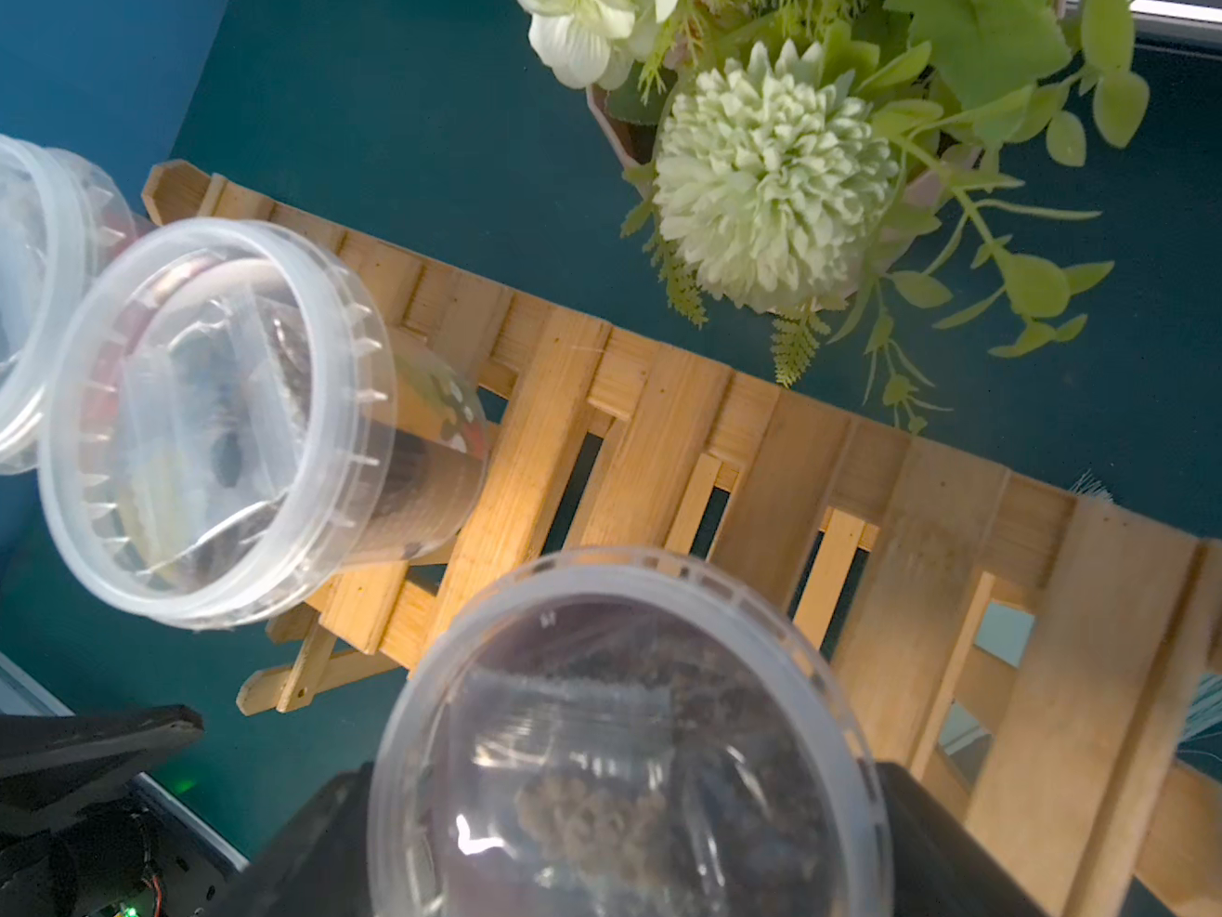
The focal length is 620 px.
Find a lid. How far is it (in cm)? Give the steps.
Position in the image: (631, 877)
Endpoints: (372, 797), (880, 797)
Apparent size = 880 - 372 = 508 px
Real size ≈ 6.5 cm
Depth = focal length · real size / apparent size = 620 · 6.5 / 508 = 7.9 cm
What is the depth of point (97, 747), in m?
0.188
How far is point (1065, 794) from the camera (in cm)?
12.0
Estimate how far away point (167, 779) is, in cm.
52.4
